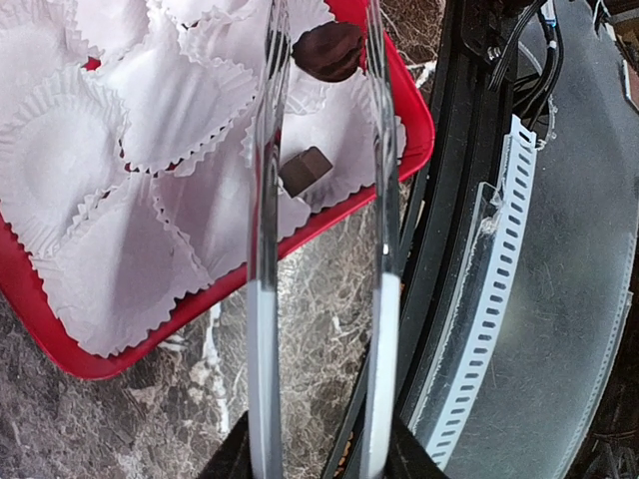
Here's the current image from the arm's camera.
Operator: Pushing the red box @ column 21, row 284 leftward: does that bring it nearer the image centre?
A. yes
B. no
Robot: B
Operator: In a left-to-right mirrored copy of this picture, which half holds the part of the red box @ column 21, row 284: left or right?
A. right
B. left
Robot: A
